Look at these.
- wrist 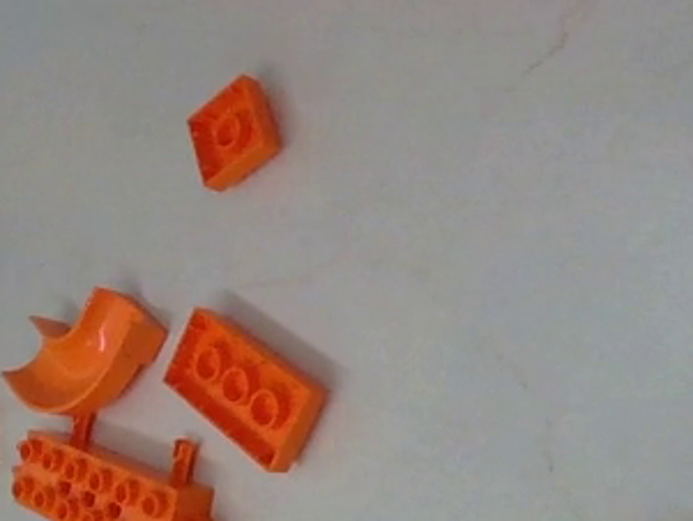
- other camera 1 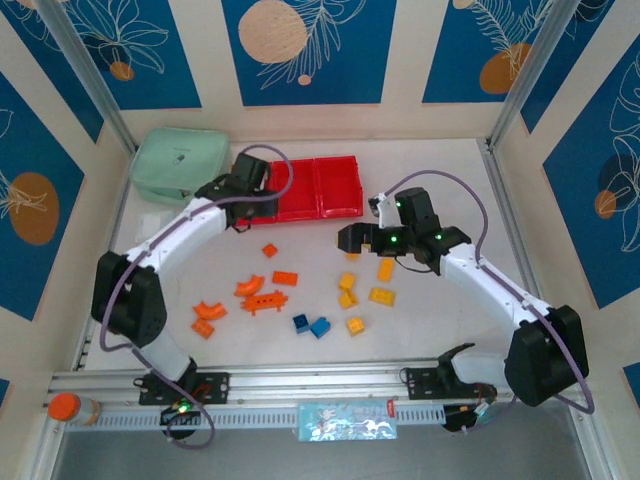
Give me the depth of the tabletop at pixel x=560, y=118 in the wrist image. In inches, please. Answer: 10.7 in
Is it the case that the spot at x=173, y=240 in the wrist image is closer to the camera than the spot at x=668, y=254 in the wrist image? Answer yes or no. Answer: No
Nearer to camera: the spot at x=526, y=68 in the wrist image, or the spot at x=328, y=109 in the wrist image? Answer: The spot at x=526, y=68 in the wrist image
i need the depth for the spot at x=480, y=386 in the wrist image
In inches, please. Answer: 10.6 in
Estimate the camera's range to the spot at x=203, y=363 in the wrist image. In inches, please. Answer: 12.8 in
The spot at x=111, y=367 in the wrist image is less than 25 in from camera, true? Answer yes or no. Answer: Yes
